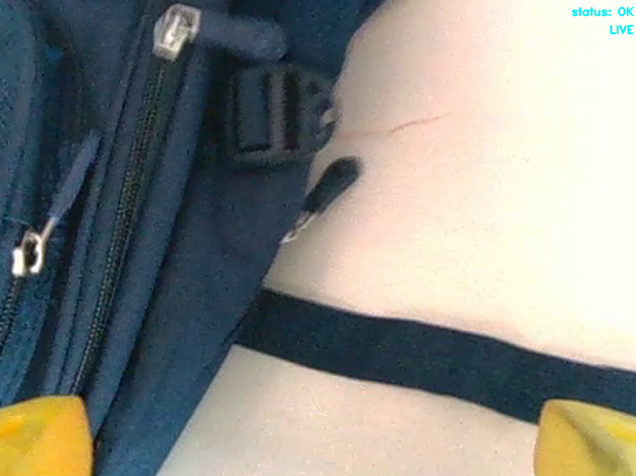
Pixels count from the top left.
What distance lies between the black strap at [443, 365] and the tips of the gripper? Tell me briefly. About 5.7 inches straight-line.
